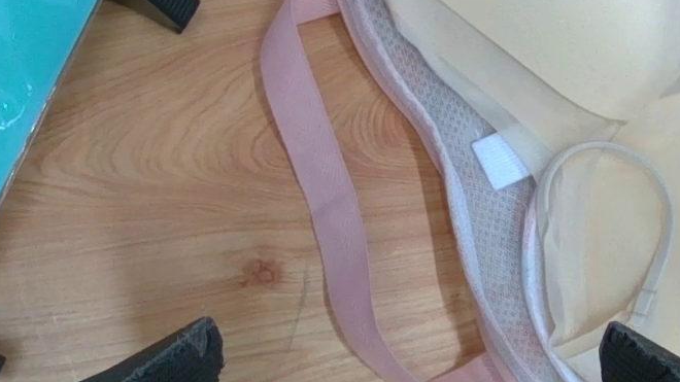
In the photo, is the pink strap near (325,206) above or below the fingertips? Above
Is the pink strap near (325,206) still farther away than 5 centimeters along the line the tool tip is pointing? Yep
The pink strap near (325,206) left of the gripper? Yep
